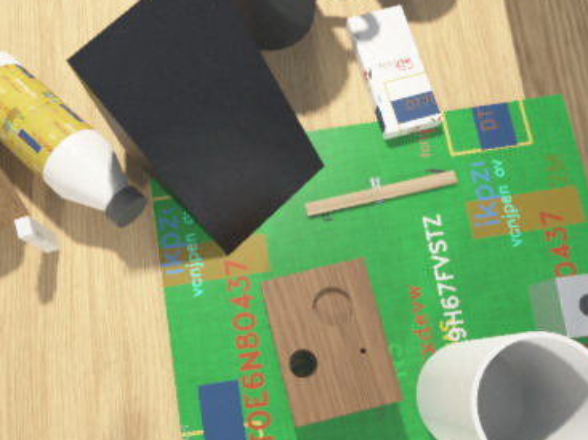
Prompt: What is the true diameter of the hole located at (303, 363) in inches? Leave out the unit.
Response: 0.8

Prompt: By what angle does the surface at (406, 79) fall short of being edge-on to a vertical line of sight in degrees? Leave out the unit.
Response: 90

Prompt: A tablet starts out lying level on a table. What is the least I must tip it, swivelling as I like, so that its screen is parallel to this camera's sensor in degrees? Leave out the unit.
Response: 16

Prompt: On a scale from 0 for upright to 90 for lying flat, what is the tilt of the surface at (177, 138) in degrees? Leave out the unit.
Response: 43

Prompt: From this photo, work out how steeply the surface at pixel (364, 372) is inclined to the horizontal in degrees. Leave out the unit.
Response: 0

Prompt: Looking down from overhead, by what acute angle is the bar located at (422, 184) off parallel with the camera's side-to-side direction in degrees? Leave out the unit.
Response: 14

